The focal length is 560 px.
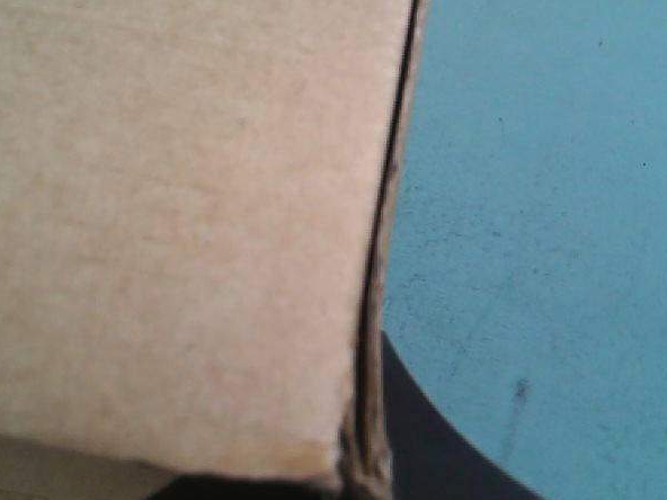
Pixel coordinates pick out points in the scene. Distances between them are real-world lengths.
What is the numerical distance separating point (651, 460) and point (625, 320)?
0.206ft

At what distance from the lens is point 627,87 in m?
0.324

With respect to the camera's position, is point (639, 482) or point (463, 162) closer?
point (639, 482)

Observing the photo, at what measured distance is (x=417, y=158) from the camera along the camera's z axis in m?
0.297

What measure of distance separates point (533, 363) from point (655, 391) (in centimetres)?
5.7

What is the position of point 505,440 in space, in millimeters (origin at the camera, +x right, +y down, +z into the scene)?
(76, 84, 251)

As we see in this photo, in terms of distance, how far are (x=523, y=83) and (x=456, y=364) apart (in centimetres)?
16.8

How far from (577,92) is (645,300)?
12.3 centimetres

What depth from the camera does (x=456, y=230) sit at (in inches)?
11.20

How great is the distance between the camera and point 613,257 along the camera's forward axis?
11.24 inches

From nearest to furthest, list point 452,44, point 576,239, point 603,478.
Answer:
1. point 603,478
2. point 576,239
3. point 452,44

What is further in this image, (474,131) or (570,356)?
(474,131)

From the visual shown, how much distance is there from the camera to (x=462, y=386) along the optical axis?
25.8 cm

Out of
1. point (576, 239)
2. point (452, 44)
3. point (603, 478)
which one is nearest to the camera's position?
point (603, 478)

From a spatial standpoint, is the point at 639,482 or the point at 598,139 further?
the point at 598,139

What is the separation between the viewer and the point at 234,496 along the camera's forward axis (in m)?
0.066

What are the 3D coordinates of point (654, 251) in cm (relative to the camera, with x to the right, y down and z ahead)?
(16.5, 0.1, 28.8)

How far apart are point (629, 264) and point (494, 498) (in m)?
0.257

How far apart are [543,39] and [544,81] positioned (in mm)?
31

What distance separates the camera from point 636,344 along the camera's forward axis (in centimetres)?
27.1

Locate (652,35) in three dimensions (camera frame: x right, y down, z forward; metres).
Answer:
(0.196, -0.132, 0.339)

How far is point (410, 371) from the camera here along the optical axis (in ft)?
0.847

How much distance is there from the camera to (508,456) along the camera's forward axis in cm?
24.9
